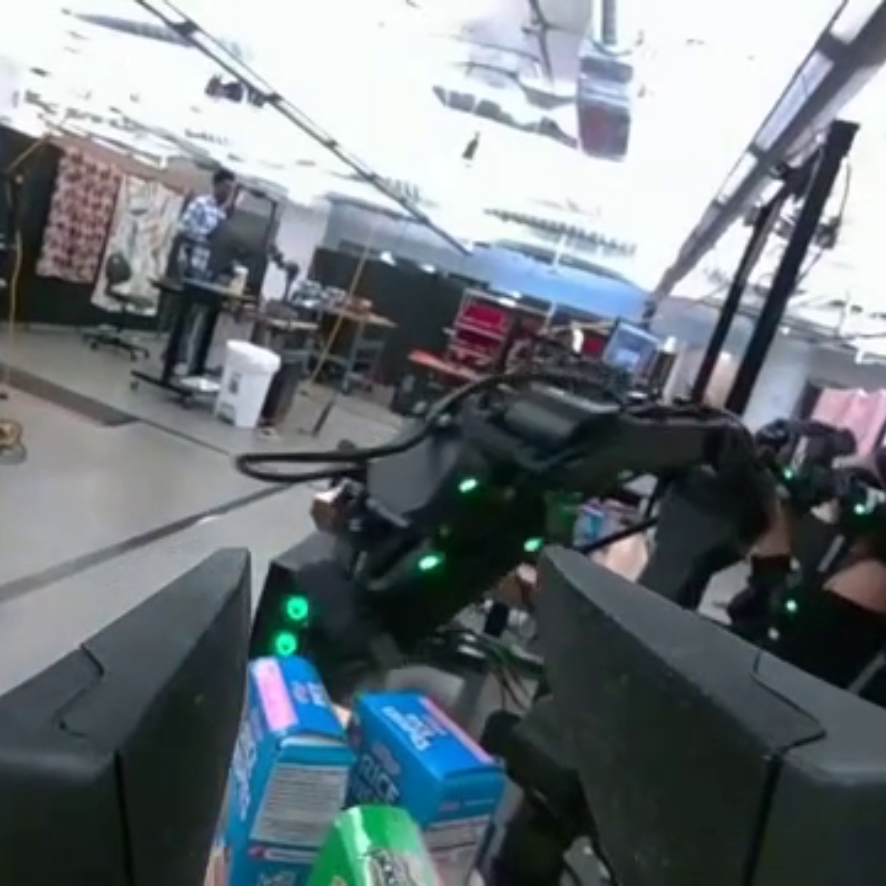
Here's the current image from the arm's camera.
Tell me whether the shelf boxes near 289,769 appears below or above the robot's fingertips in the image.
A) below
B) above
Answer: A)
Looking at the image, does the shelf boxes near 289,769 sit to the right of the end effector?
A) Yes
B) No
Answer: B)
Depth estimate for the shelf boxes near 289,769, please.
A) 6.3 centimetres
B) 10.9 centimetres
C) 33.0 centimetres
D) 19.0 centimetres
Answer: C)
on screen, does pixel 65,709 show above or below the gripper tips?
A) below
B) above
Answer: A)
